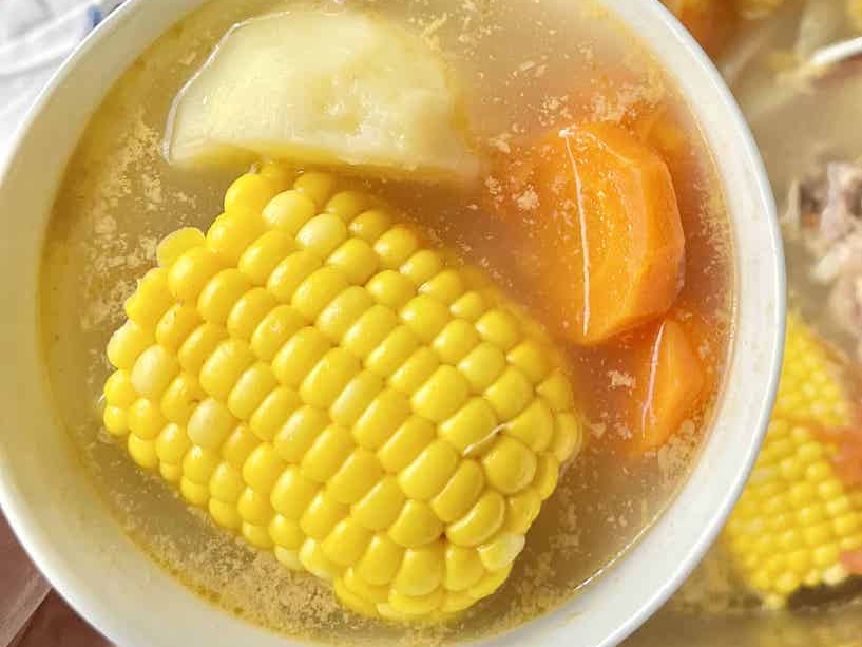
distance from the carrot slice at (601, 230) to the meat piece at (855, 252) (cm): 13
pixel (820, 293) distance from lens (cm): 40
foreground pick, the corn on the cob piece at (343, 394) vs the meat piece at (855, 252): corn on the cob piece
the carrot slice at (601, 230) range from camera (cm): 28
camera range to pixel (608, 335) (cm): 28
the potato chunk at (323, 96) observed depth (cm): 27
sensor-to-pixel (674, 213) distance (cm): 28
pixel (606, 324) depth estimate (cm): 28
